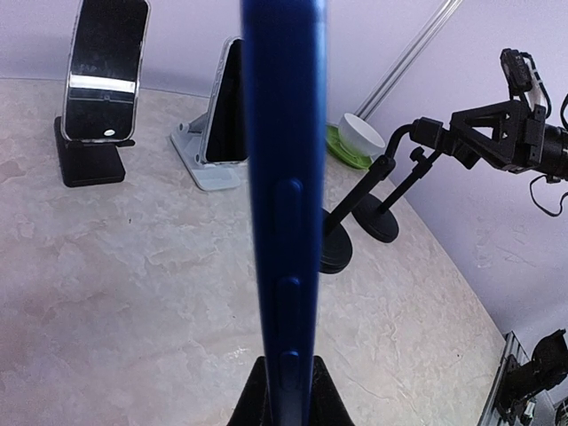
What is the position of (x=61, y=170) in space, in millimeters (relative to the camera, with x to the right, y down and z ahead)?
(-231, -44, 265)

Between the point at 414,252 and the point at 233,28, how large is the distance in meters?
0.54

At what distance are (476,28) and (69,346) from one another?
3.237ft

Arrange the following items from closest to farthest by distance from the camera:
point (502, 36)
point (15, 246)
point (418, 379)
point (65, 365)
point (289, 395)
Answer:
point (289, 395)
point (65, 365)
point (15, 246)
point (418, 379)
point (502, 36)

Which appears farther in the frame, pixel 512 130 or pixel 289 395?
pixel 512 130

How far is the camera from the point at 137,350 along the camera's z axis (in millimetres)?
208

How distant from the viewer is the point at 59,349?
17.1 cm

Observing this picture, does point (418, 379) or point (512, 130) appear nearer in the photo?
point (512, 130)

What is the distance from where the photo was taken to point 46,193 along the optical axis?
0.797 feet

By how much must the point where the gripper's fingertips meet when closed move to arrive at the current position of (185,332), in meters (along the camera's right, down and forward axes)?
(-0.085, 0.049, 0.148)

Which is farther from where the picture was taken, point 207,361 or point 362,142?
point 362,142

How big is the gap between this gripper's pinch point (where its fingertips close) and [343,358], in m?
0.25

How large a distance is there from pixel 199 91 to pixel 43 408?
1.820 feet

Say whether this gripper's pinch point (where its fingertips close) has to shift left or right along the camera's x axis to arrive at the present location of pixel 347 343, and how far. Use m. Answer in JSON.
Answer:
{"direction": "right", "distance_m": 0.069}

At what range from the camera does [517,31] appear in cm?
54.0

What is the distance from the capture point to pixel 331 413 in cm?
6.2

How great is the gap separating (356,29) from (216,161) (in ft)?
1.62

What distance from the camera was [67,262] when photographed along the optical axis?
218mm

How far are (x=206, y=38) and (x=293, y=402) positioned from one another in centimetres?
54.9

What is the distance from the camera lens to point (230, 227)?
0.35m

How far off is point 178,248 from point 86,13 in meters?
0.25

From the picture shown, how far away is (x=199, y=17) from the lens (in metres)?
0.43

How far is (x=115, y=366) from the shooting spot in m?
0.19

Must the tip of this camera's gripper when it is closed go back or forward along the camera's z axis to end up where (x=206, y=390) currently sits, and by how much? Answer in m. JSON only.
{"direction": "forward", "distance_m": 0.122}

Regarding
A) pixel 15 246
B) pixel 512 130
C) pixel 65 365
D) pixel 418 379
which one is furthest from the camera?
pixel 418 379

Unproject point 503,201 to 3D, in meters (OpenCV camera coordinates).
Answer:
(0.531, -0.031, 0.634)

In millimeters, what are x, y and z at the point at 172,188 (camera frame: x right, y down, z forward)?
(-129, -29, 344)
